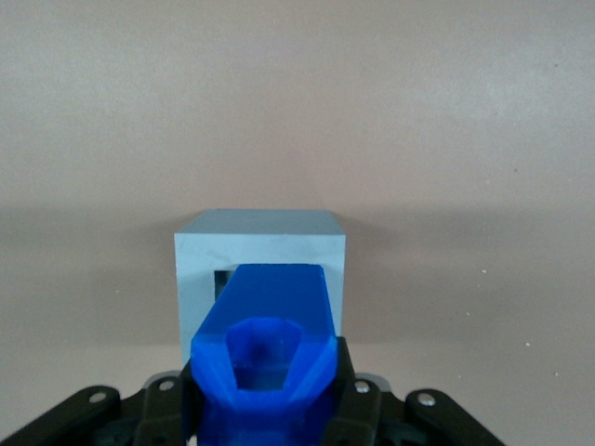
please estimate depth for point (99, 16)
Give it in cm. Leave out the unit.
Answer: 23.3
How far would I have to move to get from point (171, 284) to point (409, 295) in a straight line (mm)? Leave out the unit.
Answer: 186
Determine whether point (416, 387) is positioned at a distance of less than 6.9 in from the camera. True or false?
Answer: false
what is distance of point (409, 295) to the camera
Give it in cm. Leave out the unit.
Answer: 28.5
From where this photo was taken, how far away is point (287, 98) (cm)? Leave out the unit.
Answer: 24.9
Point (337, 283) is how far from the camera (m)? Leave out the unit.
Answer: 0.193
